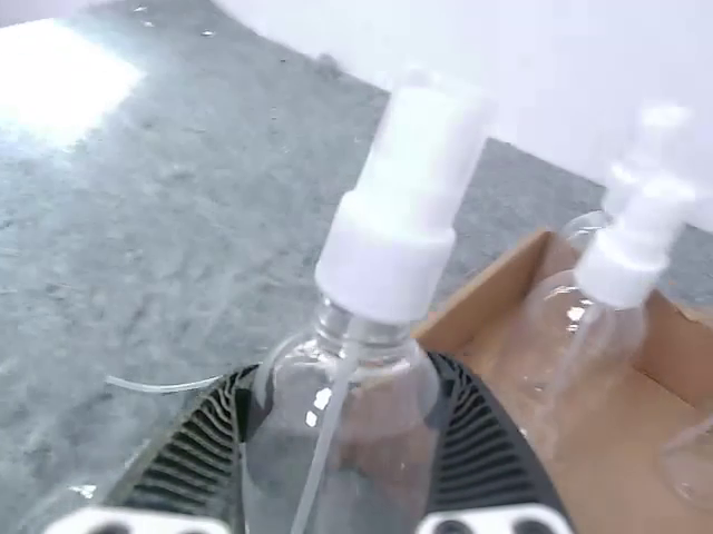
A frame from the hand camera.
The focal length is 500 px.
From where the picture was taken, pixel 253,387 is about 0.114m away.
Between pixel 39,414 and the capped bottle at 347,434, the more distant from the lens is pixel 39,414.
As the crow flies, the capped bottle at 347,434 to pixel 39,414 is 0.186m.
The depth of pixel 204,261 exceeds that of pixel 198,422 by 0.194m.
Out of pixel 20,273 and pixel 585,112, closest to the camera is pixel 20,273.
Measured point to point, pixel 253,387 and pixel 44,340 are 0.190m apart.
